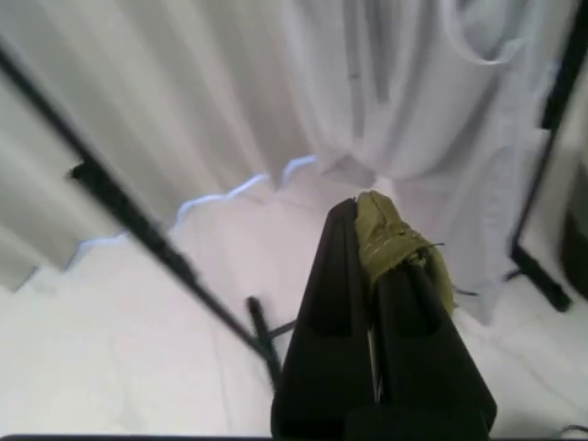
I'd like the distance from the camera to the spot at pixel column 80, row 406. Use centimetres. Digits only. 113.4
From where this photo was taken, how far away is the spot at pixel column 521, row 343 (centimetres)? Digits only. 92.5
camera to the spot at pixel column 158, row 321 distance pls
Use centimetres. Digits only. 124.0
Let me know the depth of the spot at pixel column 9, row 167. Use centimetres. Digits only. 118.7
